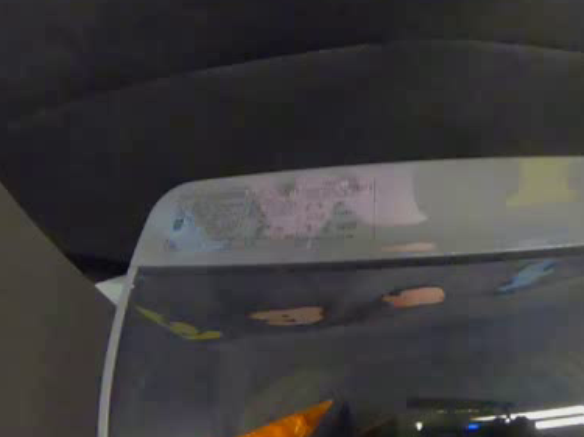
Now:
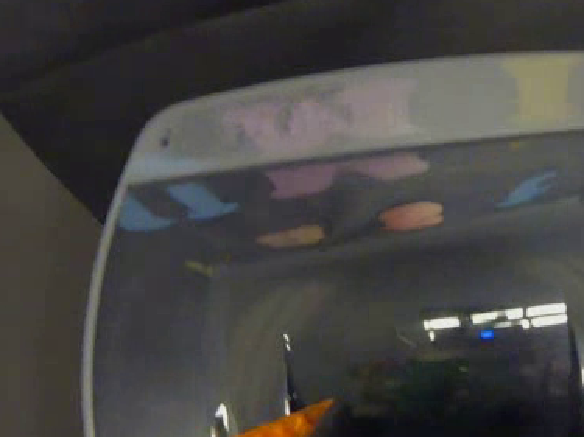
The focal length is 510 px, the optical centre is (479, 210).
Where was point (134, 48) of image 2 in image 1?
[139, 88]
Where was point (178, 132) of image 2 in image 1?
[192, 212]
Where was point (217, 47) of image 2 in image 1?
[223, 94]
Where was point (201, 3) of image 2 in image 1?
[211, 49]
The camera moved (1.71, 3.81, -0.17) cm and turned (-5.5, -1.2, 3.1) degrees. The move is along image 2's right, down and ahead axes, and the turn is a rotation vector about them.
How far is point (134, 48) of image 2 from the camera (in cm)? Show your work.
Match in image 1: (139, 88)
Lens distortion: too large to triangulate
Depth by eye ~ 55.0 cm
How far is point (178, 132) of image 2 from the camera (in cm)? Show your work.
Match in image 1: (192, 212)
Lens distortion: too large to triangulate
Depth by eye ~ 24.2 cm
